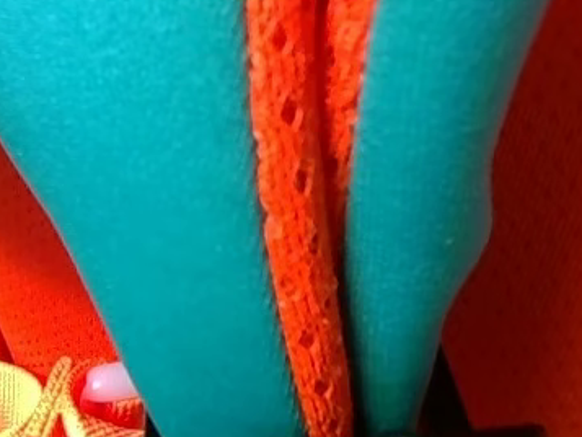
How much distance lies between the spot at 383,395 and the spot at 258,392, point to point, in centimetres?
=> Roughly 1.6 cm.
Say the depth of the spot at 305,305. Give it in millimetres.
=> 68 mm, roughly.
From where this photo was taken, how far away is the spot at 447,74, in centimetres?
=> I'd estimate 5.8 cm.
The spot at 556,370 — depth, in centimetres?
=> Roughly 14.5 cm from the viewpoint.
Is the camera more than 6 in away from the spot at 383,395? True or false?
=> False.
